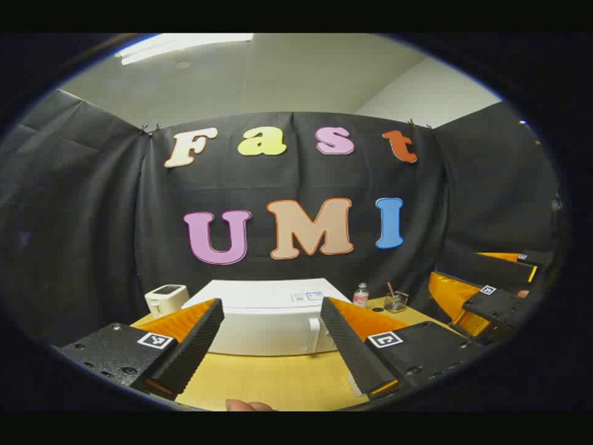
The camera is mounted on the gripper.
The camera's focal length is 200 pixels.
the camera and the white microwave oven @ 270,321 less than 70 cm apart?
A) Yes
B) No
A

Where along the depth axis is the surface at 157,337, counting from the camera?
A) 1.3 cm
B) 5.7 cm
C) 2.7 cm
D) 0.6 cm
B

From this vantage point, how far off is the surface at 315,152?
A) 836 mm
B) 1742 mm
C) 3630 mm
A

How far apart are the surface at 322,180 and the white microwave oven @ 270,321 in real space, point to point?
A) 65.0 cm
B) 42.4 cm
A

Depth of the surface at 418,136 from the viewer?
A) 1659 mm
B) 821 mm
B

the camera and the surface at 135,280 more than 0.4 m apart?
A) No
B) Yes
B

